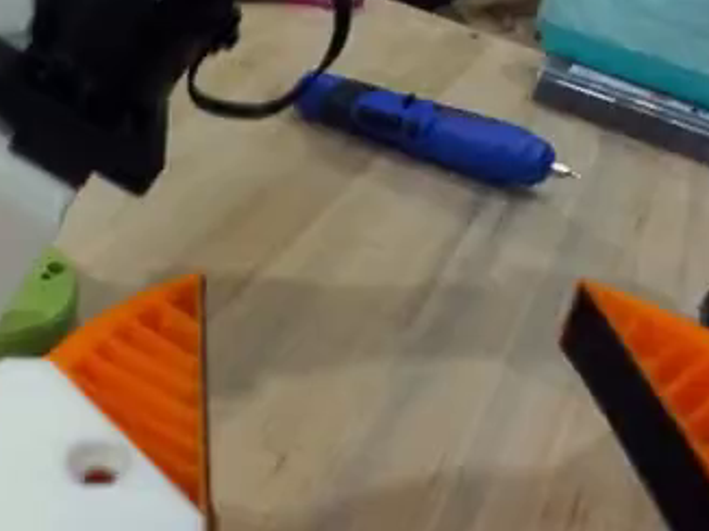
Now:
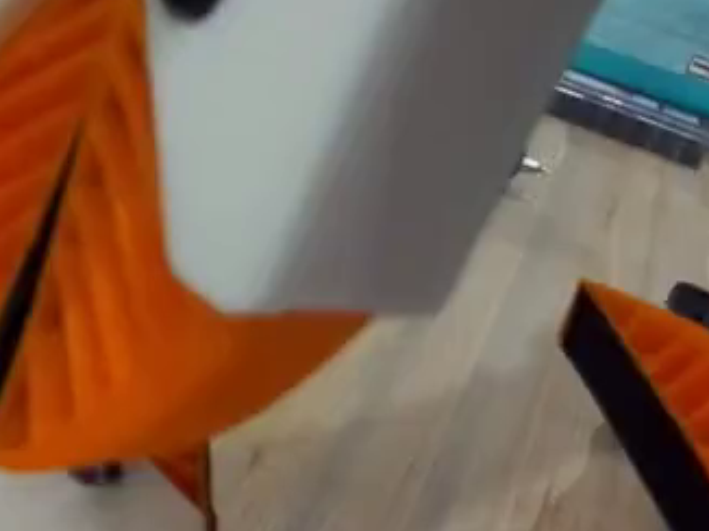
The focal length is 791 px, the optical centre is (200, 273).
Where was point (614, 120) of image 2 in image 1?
[645, 124]
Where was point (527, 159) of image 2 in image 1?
[556, 164]
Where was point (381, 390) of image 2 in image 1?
[407, 395]
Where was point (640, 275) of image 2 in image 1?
[673, 281]
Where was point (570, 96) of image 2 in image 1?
[601, 100]
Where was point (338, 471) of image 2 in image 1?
[363, 475]
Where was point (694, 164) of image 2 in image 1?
out of view
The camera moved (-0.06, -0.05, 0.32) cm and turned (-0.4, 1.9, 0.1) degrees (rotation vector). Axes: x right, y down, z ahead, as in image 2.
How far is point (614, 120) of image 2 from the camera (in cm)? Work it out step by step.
Match in image 1: (645, 124)
Lens distortion: small
Corrected for the turn = (645, 124) rotated by (0.4, -1.9, -0.1) degrees = (611, 120)
Parallax in x = 611 − 614 = -3 px, too small to triangulate
Estimated depth ≈ 73.4 cm
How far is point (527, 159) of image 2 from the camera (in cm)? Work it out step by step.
Match in image 1: (556, 164)
Lens distortion: small
Corrected for the turn = (556, 164) rotated by (0.4, -1.9, -0.1) degrees = (525, 159)
Parallax in x = 525 − 527 = -2 px, too small to triangulate
Estimated depth ≈ 66.8 cm
